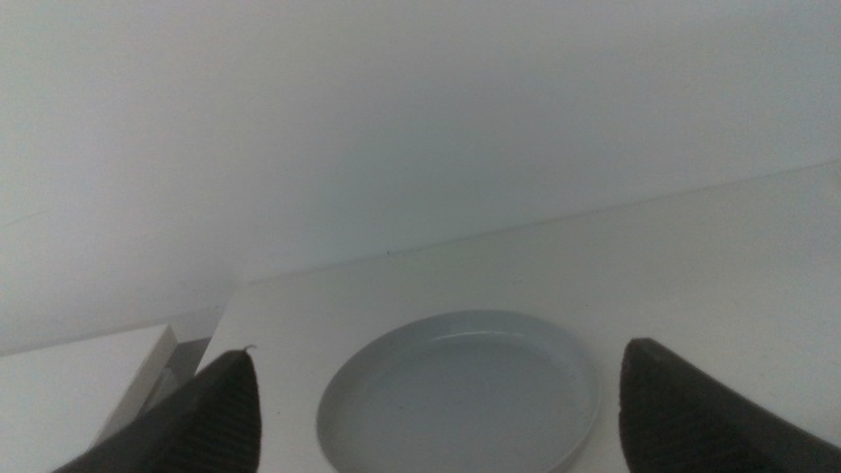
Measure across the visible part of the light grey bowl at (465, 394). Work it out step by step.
Actual size ~ 18.9 cm
Edge pixels: (325, 392), (598, 392)
Size in the image = 598 - 325 = 273 px
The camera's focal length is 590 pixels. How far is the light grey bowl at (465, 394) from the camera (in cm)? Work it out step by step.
Depth = focal length * actual size / size in the image = 590 * 18.9 / 273 = 40.8 cm
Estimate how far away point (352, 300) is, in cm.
58.1
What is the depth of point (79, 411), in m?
0.50
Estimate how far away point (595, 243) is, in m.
0.58
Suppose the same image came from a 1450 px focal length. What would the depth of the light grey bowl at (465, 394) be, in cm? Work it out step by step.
Depth = focal length * actual size / size in the image = 1450 * 18.9 / 273 = 100.4 cm
